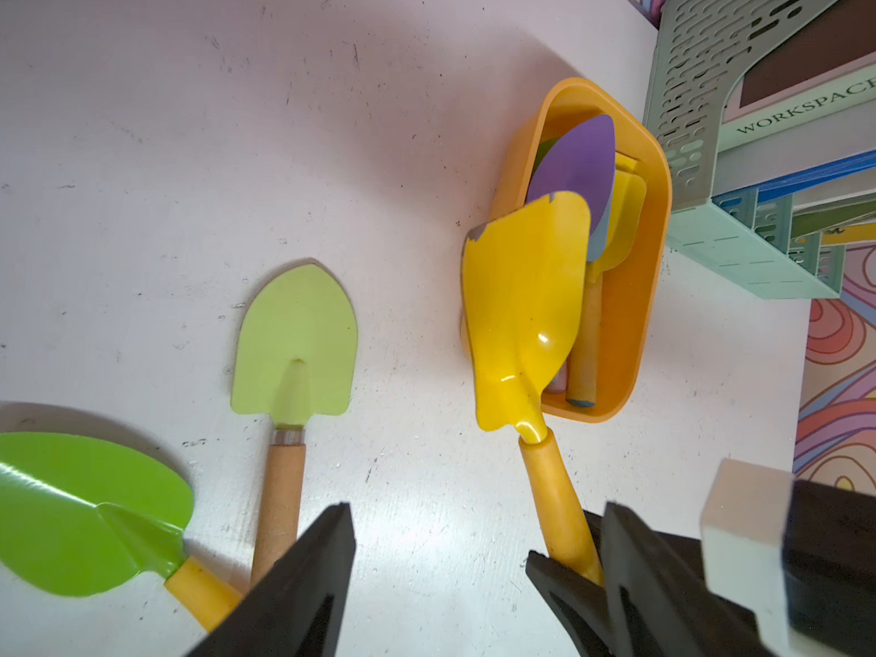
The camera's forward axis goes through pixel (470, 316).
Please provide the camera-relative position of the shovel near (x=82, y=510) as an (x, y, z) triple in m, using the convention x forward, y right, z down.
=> (0.199, -0.207, 0.097)
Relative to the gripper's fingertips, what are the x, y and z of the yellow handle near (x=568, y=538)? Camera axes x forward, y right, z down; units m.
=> (0.088, 0.046, 0.052)
